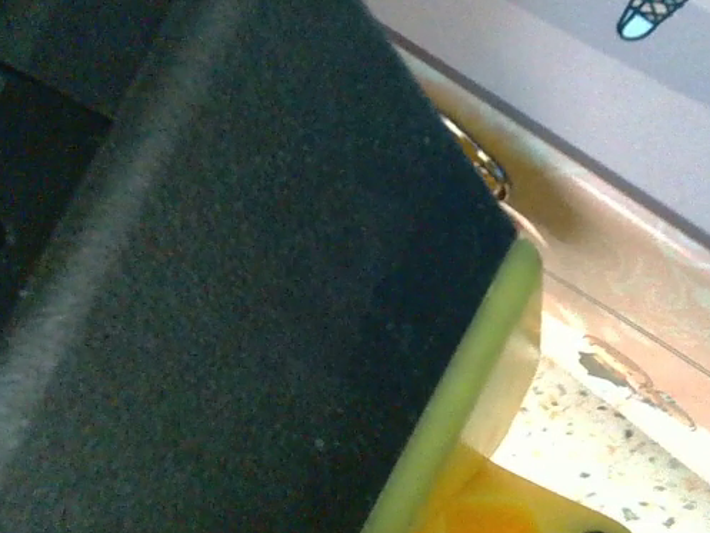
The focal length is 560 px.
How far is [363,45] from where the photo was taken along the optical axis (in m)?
0.043

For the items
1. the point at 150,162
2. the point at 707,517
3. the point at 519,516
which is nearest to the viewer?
the point at 150,162

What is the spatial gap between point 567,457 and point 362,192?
0.450ft

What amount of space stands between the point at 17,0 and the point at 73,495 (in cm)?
3.4

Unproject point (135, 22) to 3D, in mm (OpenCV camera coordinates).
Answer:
(-16, -17, 41)

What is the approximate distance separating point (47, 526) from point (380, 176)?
35mm

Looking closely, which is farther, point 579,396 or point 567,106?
point 579,396

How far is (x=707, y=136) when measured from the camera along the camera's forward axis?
76 millimetres

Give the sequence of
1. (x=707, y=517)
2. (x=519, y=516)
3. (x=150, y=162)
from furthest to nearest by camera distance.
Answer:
(x=707, y=517) > (x=519, y=516) > (x=150, y=162)

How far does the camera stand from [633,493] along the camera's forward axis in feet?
0.480

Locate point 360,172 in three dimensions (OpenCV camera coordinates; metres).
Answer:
(0.000, -0.008, 0.045)

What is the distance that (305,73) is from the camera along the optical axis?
0.041 metres

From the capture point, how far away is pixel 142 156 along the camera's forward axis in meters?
0.038

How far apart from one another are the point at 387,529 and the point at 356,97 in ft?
0.135

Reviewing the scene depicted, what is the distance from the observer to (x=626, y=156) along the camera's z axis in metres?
0.079

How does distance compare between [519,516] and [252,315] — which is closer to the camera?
[252,315]

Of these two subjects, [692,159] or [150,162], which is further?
[692,159]

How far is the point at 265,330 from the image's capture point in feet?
0.144

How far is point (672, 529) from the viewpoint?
0.466 ft

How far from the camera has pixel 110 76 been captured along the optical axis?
4.1 centimetres

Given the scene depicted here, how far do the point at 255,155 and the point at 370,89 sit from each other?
0.011m

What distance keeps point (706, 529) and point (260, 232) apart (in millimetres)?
156

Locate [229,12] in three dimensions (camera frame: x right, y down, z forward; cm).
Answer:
(-0.9, -1.7, 3.8)
